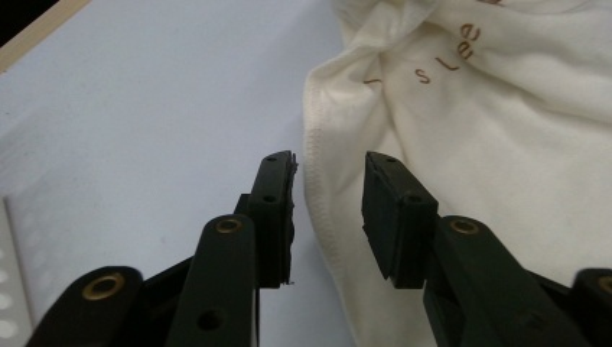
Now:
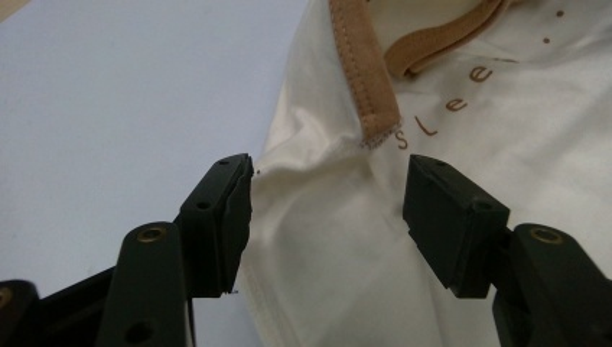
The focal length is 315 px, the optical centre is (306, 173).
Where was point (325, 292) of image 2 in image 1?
hidden
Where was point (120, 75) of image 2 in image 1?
[184, 57]
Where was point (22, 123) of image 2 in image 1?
[99, 101]
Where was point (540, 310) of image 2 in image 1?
on the gripper
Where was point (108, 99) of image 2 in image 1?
[174, 78]
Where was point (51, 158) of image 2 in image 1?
[125, 132]
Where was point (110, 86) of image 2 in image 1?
[175, 67]
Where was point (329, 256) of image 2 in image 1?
hidden
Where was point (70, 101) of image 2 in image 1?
[139, 81]
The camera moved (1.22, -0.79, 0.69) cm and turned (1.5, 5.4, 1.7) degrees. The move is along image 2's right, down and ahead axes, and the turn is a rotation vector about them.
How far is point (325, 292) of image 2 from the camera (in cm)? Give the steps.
Match in image 1: hidden, so can't triangulate
Depth ≈ 9.2 cm
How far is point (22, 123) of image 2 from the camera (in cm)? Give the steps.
Match in image 1: (99, 101)
Lens distortion: small
Without the rotation = (99, 101) rotated by (-1.5, -5.4, -1.7) degrees = (53, 112)
Disparity in x = 53 − 22 = 31 px
Pixels from centre = 53 − 306 = -253 px
Depth = (focal length × move right − pixels from centre × move ahead) / disparity = (315 × 1.22 − (-253) × 0.69) / 31 = (384.3 − (-174.57)) / 31 = 558.87 / 31 = 18.0 cm
